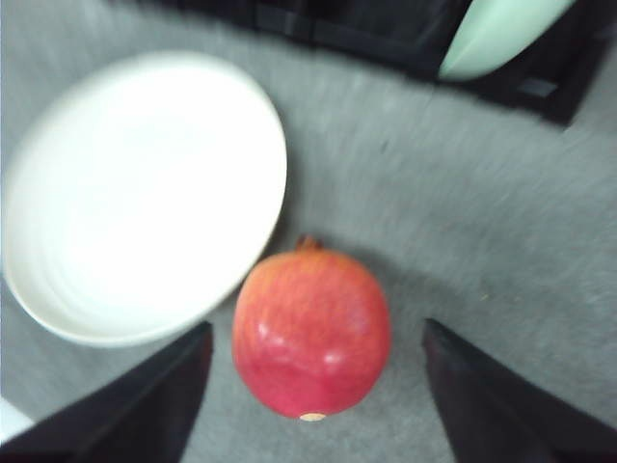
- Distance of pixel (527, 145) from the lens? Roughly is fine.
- 26 centimetres.
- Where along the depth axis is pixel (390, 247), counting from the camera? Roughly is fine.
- 26 centimetres.
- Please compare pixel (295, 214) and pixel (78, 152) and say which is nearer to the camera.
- Pixel (295, 214).
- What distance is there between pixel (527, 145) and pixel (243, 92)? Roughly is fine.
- 18 centimetres.
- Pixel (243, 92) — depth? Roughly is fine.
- 29 centimetres.
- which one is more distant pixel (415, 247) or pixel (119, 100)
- Pixel (119, 100).
